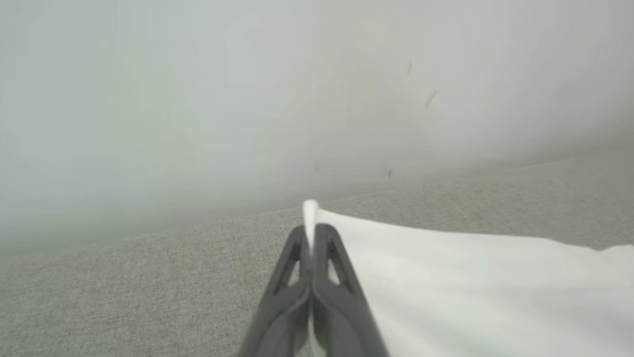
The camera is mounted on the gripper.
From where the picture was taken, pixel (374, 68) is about 13.8 in away.
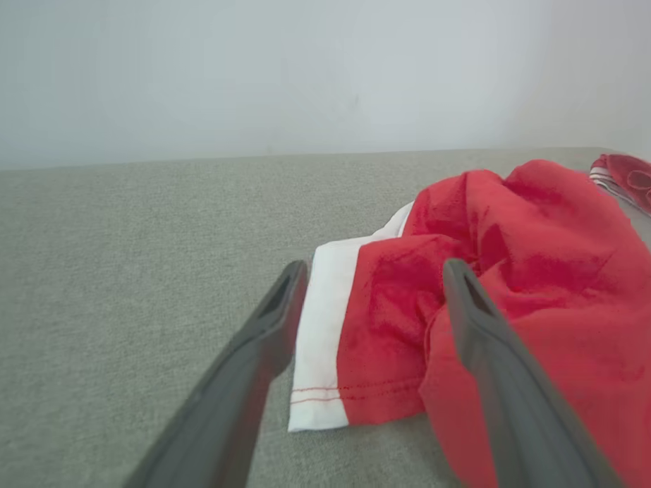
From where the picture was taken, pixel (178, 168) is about 11.8 in away.
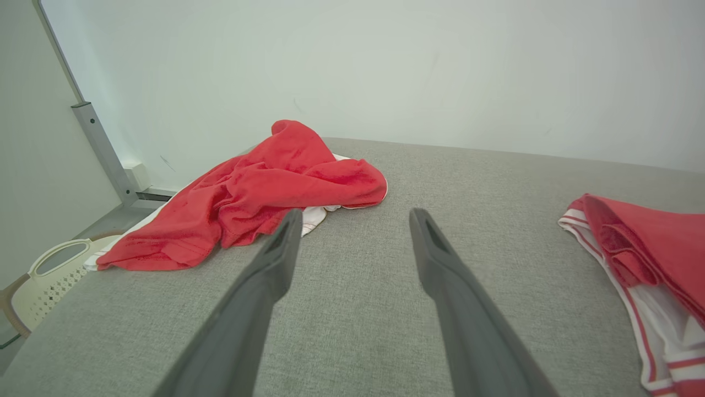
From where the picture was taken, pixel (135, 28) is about 23.8 in away.
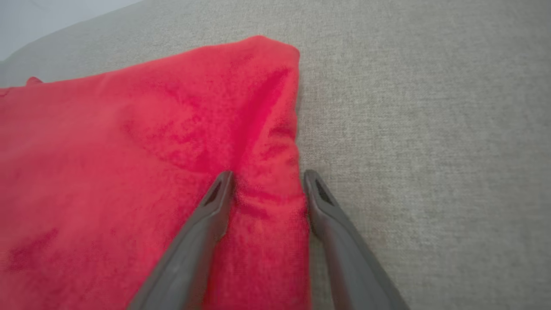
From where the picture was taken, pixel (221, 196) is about 3.6 in away.
